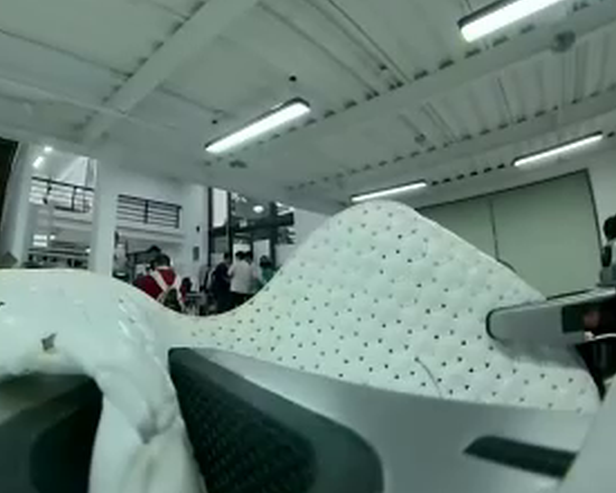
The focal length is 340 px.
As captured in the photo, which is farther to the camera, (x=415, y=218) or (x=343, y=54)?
(x=343, y=54)

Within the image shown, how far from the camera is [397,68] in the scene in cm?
273.3

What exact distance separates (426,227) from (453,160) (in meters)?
4.80

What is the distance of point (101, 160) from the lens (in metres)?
3.09

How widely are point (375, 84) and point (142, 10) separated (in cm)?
206.0

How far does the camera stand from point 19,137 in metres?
2.33

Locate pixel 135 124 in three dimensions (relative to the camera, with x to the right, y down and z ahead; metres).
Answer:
(-1.705, -1.271, 3.022)

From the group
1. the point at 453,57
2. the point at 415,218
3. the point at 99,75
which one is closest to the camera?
the point at 415,218

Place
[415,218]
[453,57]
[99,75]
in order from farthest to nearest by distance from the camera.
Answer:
1. [453,57]
2. [99,75]
3. [415,218]

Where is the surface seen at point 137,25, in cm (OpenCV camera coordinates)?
(-99.4, -145.7, 171.9)

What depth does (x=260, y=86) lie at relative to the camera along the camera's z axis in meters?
2.71

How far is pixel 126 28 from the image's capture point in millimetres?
1711

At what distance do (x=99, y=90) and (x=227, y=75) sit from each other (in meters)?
1.15

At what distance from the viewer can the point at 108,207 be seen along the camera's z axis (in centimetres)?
313.6

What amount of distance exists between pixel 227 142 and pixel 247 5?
5.148 ft

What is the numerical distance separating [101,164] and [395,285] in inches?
147.35

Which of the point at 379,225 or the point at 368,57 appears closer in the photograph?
the point at 379,225

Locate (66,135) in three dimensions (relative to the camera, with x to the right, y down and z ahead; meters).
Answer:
(-2.417, -1.139, 2.730)

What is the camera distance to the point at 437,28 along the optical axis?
2.29 m

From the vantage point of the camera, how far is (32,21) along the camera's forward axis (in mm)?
1353

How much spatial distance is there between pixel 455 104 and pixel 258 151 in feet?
7.24

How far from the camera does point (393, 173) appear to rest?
5.20m

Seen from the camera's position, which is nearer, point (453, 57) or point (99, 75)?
point (99, 75)
